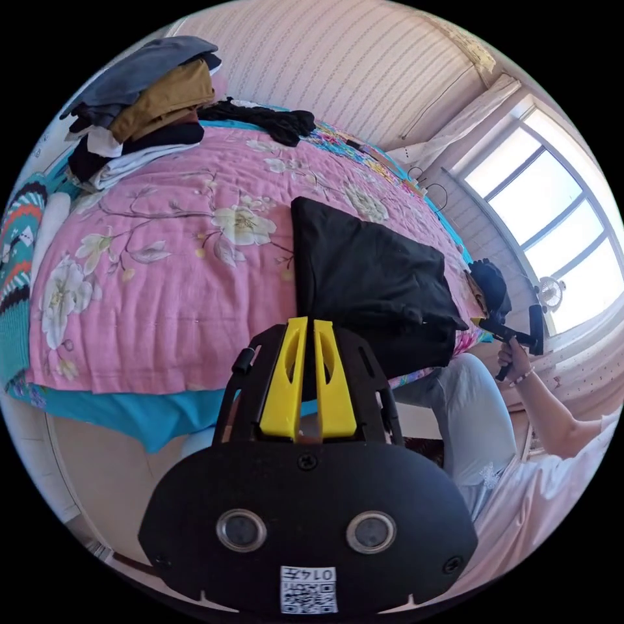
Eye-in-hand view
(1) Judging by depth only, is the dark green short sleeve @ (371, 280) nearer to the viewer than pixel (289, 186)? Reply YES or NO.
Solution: YES
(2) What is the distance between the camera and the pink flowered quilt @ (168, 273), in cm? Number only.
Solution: 17.9
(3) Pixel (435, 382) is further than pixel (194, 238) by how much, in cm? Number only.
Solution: 26.2
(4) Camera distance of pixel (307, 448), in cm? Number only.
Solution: 5.0
